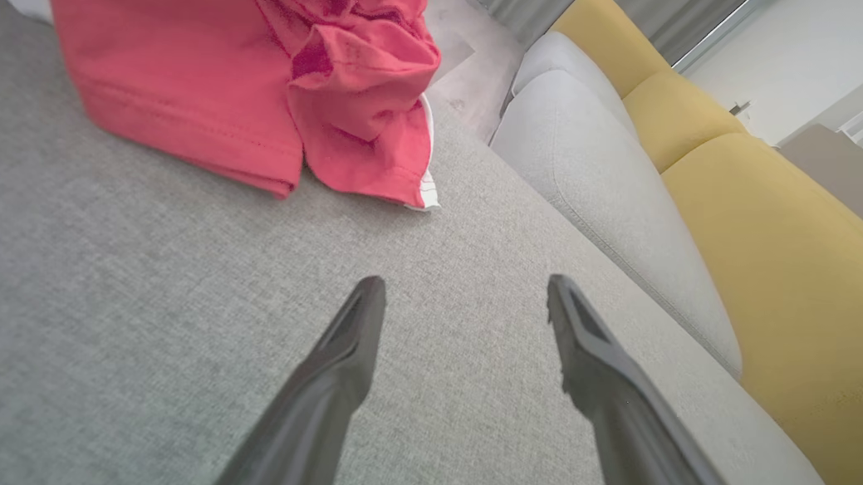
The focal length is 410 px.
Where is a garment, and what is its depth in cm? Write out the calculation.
Position in the image: (264, 46)
Opposite edges: (69, 74), (433, 74)
Span in the image = 433 - 69 = 364 px
Physical span ~ 13.8 cm
Depth = focal length * physical span / span in the image = 410 * 13.8 / 364 = 15.5 cm
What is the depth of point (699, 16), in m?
3.029
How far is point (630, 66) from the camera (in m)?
2.503
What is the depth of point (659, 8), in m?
3.058
